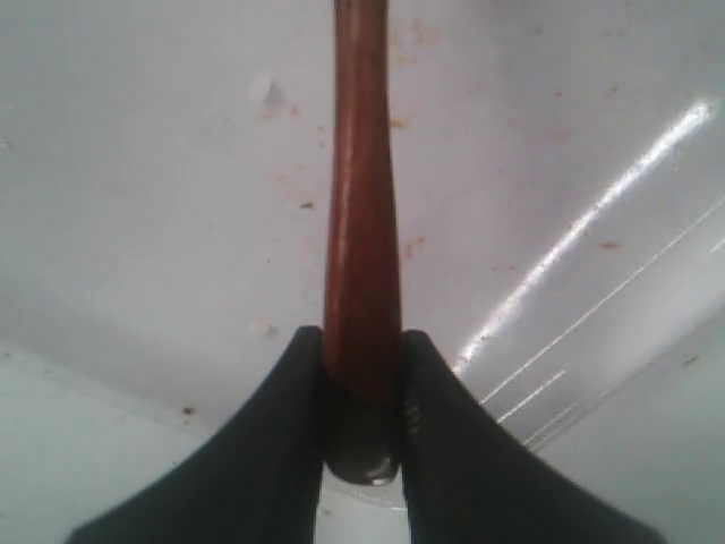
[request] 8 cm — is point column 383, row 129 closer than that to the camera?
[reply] Nope.
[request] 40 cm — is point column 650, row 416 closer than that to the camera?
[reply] Yep.
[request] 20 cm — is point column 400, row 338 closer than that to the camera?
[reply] Yep.
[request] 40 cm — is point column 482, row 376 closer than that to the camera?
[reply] Yep.
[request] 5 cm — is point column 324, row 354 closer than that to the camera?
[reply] Nope.
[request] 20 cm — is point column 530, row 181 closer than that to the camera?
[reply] Yep.
